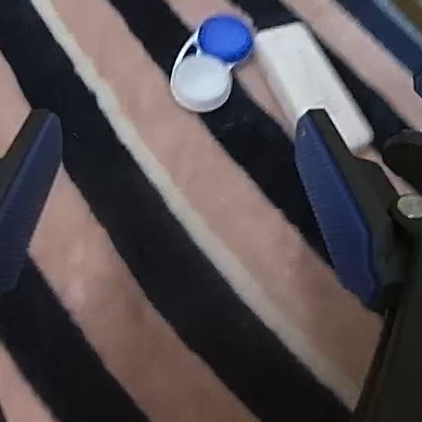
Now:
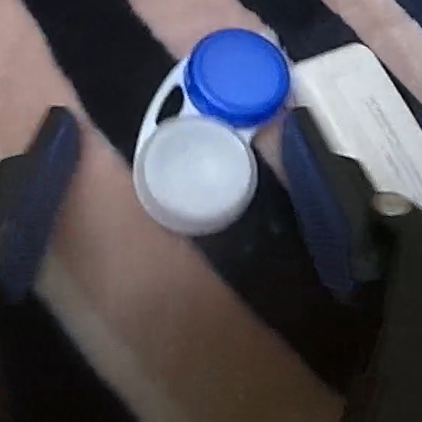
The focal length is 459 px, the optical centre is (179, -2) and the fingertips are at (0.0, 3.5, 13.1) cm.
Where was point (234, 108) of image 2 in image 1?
[221, 53]
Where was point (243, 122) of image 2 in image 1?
[227, 60]
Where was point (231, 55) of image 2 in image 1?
[221, 27]
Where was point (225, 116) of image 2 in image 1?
[217, 56]
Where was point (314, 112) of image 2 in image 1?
[267, 55]
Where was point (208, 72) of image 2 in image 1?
[208, 36]
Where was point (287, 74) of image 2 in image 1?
[252, 36]
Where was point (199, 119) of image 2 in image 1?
[203, 57]
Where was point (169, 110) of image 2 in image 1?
[190, 55]
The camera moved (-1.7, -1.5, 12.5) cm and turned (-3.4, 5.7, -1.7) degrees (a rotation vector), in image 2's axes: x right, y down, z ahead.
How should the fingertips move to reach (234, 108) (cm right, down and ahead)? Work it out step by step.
Match in image 1: (221, 53)
Lens distortion: small
With the camera's turn undone = (221, 53) rotated by (3.4, -5.7, 1.7) degrees = (174, 26)
Shift in y = 26 - 108 = -82 px
Pixels from centre = 26 - (-2) = 28 px
Depth = (focal length * move down - pixels from centre * move ahead) / shift = (459 * (-1.5) - 28 * 12.5) / (-82) = (-688.5 - 350) / (-82) = -1038.5 / (-82) = 12.7 cm
Right of the camera = (x - centre x) * depth / focal length = (234 - 179) * 12.7 / 459 = 1.5 cm
Down from the camera = (y - centre y) * depth / focal length = (108 - (-2)) * 12.7 / 459 = 3.0 cm
Offset = (right, down, depth) - fingertips = (1.5, 3.0, 12.7) - (0.0, 3.5, 13.1) = (1.5, -0.5, -0.4) cm
Between the fingers? yes
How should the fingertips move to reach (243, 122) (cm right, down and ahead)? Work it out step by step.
Match in image 1: (227, 60)
Lens distortion: small
With the camera's turn undone = (227, 60) rotated by (3.4, -5.7, 1.7) degrees = (180, 33)
Shift in y = 33 - 122 = -89 px
Pixels from centre = 33 - (-2) = 35 px
Depth = (focal length * move down - pixels from centre * move ahead) / shift = (459 * (-1.5) - 35 * 12.5) / (-89) = (-688.5 - 437.5) / (-89) = -1126 / (-89) = 12.7 cm
Right of the camera = (x - centre x) * depth / focal length = (243 - 179) * 12.7 / 459 = 1.8 cm
Down from the camera = (y - centre y) * depth / focal length = (122 - (-2)) * 12.7 / 459 = 3.4 cm
Offset = (right, down, depth) - fingertips = (1.8, 3.4, 12.7) - (0.0, 3.5, 13.1) = (1.8, -0.1, -0.4) cm
Between the fingers? yes
